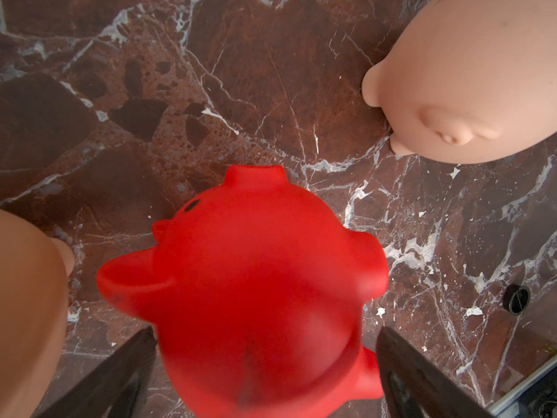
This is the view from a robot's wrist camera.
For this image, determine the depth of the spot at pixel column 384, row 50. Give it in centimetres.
18.7 centimetres.
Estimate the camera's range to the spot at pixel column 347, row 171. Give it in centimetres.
19.4 centimetres.
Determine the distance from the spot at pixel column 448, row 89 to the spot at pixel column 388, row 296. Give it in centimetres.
17.4 centimetres.
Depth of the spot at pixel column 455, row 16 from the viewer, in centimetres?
12.1 centimetres.
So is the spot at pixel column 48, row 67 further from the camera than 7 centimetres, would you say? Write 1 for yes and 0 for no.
1
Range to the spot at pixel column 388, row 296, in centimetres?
23.2 centimetres.
